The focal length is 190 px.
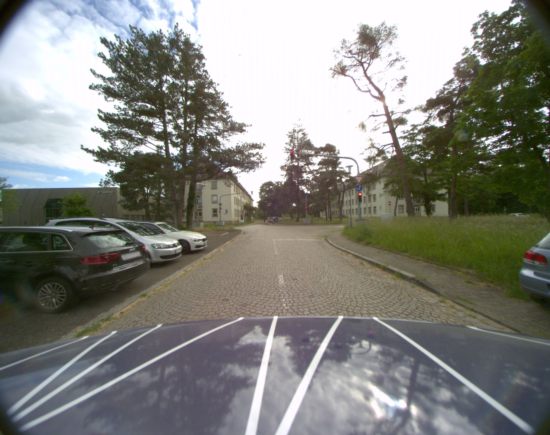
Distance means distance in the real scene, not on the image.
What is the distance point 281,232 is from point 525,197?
20.2m

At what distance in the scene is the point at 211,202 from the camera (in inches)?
1935

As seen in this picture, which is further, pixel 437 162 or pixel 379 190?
pixel 379 190

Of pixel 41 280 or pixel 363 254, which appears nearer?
pixel 41 280

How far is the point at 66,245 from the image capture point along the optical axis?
11.2 feet

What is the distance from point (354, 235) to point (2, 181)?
150 ft

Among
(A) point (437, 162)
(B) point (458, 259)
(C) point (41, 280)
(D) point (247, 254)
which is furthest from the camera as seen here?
(A) point (437, 162)

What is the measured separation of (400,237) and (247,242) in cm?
920

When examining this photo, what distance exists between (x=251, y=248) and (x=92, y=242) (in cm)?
737

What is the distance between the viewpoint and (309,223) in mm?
38198

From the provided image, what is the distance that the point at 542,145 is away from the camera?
13812 millimetres

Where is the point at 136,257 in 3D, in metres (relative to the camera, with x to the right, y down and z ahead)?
(-3.08, 0.83, 4.26)

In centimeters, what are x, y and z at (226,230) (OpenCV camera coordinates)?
(-558, 127, 2178)

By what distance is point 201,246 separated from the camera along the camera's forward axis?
351 inches

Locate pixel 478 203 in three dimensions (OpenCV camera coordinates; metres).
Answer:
(72.17, -5.88, 68.94)

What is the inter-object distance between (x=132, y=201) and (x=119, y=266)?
4656 centimetres

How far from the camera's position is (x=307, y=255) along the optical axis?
8.58 meters

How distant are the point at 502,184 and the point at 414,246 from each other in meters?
16.5

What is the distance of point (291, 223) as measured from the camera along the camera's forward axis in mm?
41368

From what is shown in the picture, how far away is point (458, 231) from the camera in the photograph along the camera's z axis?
623 centimetres

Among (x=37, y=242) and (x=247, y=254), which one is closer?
(x=37, y=242)

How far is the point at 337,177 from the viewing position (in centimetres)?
3380

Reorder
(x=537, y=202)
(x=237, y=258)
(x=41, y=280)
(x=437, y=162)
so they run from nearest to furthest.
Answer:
(x=41, y=280) → (x=237, y=258) → (x=537, y=202) → (x=437, y=162)
